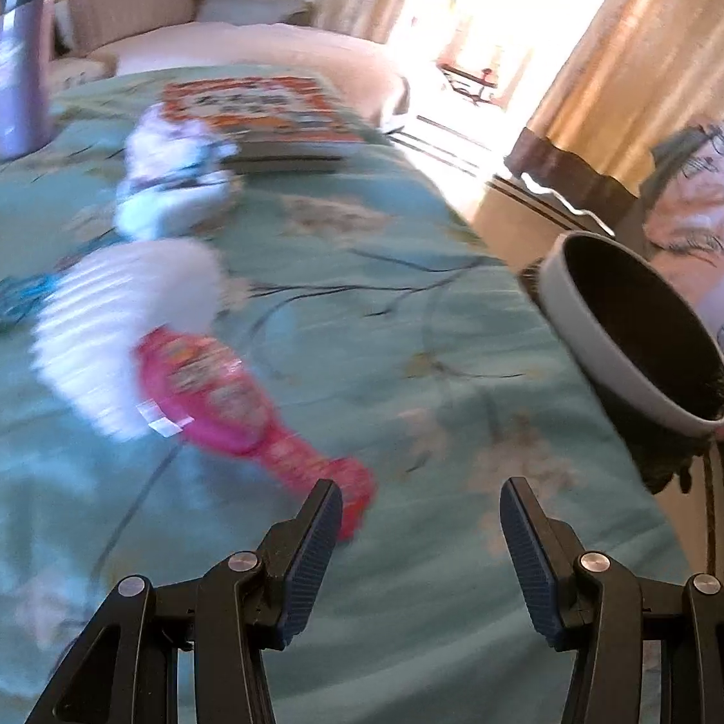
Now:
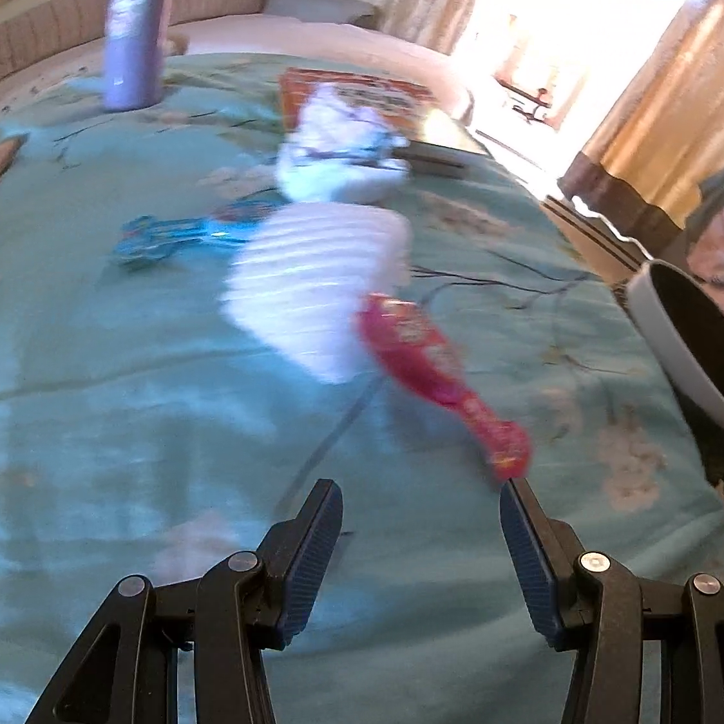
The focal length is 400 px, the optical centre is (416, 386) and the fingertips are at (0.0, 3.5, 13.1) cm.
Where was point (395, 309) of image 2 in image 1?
[179, 352]
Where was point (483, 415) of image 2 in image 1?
[297, 458]
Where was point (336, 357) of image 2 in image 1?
[125, 412]
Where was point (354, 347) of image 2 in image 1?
[133, 402]
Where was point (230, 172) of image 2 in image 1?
[91, 212]
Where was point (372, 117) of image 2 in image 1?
[200, 130]
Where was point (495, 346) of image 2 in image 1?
[338, 366]
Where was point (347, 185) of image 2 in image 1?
[165, 213]
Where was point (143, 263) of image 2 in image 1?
[4, 327]
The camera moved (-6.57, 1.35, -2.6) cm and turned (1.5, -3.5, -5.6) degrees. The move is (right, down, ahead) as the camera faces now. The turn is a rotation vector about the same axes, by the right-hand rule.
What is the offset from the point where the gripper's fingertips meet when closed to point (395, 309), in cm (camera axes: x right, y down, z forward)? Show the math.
Same point in image 1: (179, 352)
Lens distortion: too large to triangulate
Depth ≈ 15.2 cm
Right of the camera = (x - centre x) × depth / focal length = (395 - 416) × 15.2 / 400 = -0.8 cm
Down from the camera = (y - centre y) × depth / focal length = (309 - 386) × 15.2 / 400 = -2.9 cm
Offset = (right, down, depth) - fingertips = (-0.8, -2.9, 15.2) - (0.0, 3.5, 13.1) = (-0.8, -6.4, 2.1) cm
Would closing now pinch that exact spot? no
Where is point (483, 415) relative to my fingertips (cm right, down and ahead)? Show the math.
Same point in image 1: (297, 458)
Lens distortion: small
Corrected for the turn = (297, 458) rotated by (-1.5, 3.5, 5.6) degrees = (316, 457)
Disparity in x = 316 - 483 = -167 px
Pixels from centre = 316 - 416 = -100 px
Depth = (focal length × move right - pixels from centre × move ahead) / disparity = (400 × (-6.57) - (-100) × (-2.6)) / (-167) = (-2628 - 260) / (-167) = -2888 / (-167) = 17.3 cm
Right of the camera = (x - centre x) × depth / focal length = (483 - 416) × 17.3 / 400 = 2.9 cm
Down from the camera = (y - centre y) × depth / focal length = (415 - 386) × 17.3 / 400 = 1.3 cm
Offset = (right, down, depth) - fingertips = (2.9, 1.3, 17.3) - (0.0, 3.5, 13.1) = (2.9, -2.2, 4.2) cm
Would closing now pinch that exact spot? no
